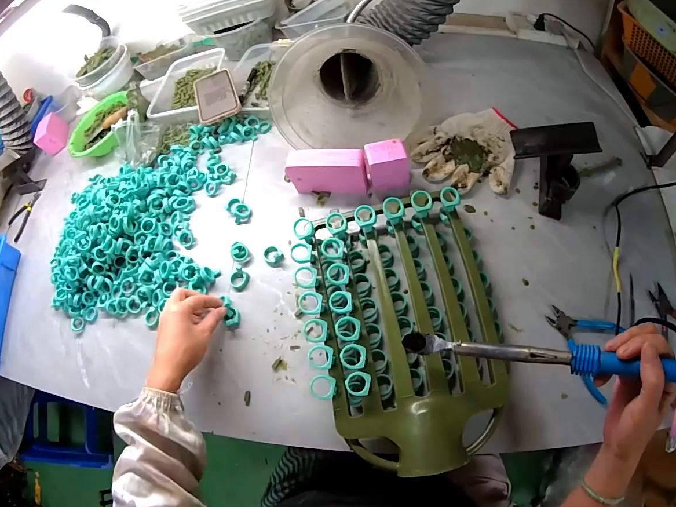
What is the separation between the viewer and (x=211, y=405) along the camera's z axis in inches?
16.97

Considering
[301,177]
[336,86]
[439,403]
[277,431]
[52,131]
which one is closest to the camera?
[439,403]

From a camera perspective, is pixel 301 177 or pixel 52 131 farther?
pixel 52 131

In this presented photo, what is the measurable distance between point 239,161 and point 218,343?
325 millimetres

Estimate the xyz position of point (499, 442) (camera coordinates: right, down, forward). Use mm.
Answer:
(199, 210, 344)

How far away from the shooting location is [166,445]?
0.319m

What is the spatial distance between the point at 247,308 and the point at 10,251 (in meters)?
0.691

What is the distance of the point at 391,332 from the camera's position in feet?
1.288

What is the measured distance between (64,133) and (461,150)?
3.479 ft

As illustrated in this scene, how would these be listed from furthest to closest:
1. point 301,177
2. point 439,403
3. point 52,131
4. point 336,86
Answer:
point 52,131, point 336,86, point 301,177, point 439,403

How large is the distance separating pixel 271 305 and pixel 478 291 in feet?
0.893

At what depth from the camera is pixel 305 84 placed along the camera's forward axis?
50.4 centimetres

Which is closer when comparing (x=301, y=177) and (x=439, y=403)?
(x=439, y=403)

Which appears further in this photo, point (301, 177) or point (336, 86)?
point (336, 86)

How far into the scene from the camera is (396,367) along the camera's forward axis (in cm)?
37.8

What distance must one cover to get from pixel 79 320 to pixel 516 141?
791 mm

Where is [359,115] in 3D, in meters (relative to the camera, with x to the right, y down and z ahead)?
(0.042, -0.233, 0.572)

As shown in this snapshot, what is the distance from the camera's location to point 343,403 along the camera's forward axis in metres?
0.369

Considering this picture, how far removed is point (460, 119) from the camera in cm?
54.5

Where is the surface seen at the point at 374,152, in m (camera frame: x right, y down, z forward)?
(0.052, -0.136, 0.470)

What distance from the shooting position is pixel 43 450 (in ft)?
2.705

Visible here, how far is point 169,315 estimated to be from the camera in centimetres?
39.5

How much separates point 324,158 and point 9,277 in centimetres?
79.6
